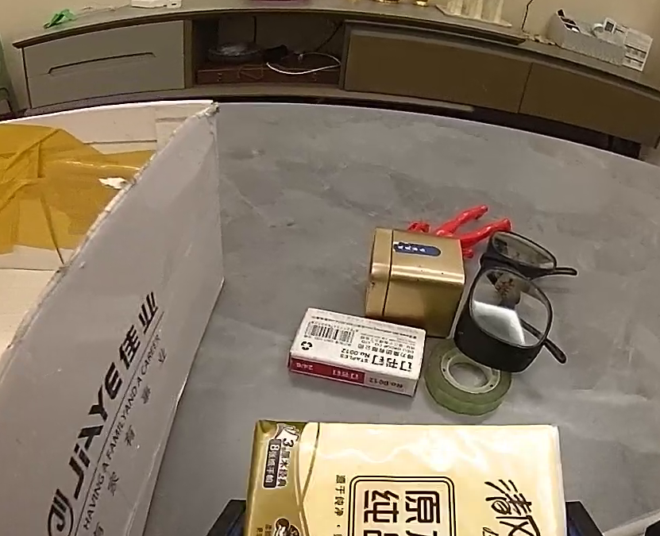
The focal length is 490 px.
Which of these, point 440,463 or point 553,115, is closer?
point 440,463

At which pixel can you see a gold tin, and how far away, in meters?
(415, 279), 0.255 meters

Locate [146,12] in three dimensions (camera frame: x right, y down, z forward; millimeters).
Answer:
(-613, -858, 1358)

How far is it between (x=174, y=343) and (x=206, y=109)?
0.381 ft

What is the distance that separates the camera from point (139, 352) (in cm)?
18.1

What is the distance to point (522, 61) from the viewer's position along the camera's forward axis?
1.369m

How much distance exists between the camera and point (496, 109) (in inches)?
58.58

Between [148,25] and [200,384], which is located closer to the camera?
[200,384]

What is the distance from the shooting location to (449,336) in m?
0.277

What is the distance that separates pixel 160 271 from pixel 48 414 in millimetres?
88

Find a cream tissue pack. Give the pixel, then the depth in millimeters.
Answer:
(405, 532), 87 millimeters

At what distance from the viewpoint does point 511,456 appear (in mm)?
96

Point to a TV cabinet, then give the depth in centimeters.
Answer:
(325, 55), 160.9 centimeters

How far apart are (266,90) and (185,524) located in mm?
1484

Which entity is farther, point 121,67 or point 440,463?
point 121,67

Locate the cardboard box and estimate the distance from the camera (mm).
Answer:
[118, 349], 162 mm

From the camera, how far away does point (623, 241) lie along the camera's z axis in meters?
0.396

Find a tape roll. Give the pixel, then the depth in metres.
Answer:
(469, 382), 0.247 metres

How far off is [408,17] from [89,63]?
101.4 cm

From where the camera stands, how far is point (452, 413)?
0.783 feet

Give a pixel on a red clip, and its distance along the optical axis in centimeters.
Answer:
(459, 221), 36.2 centimeters

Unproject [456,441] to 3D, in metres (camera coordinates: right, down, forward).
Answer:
(0.028, 0.038, 0.100)

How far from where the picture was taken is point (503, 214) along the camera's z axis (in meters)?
0.403
